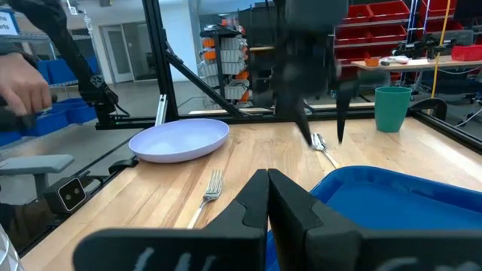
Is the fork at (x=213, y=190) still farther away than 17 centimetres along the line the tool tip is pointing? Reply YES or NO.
YES
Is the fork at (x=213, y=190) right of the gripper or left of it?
left
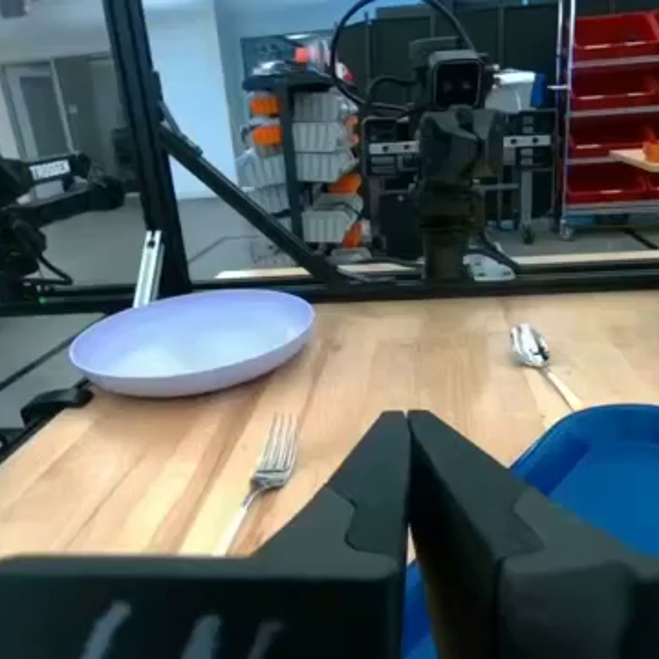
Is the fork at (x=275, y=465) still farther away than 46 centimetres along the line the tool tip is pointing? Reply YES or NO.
NO
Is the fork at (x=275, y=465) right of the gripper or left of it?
left
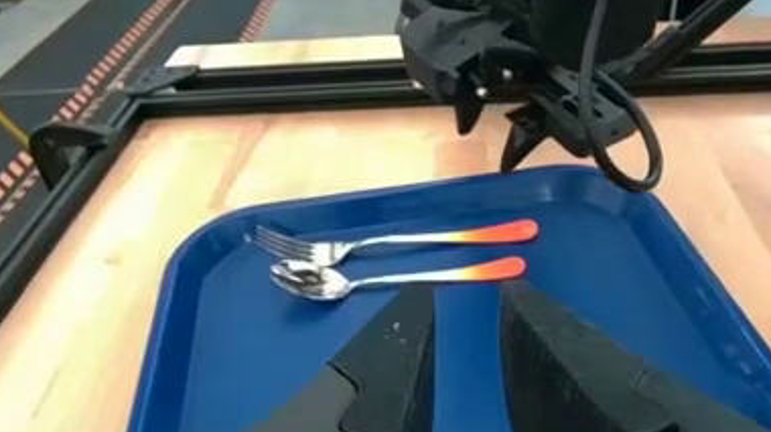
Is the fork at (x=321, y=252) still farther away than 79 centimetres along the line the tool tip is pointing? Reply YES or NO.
NO
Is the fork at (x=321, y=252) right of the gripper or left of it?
left
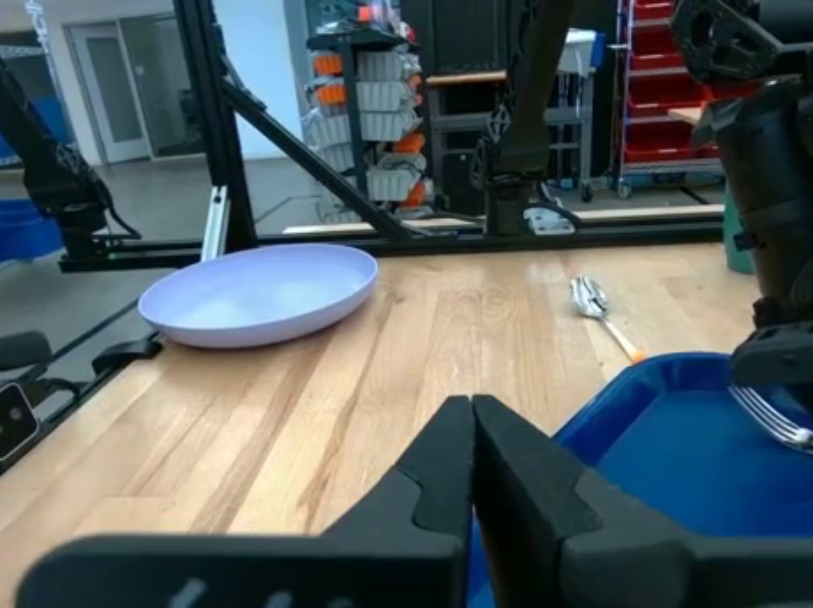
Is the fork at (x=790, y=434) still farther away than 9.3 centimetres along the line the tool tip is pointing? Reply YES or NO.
YES
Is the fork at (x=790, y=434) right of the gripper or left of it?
right
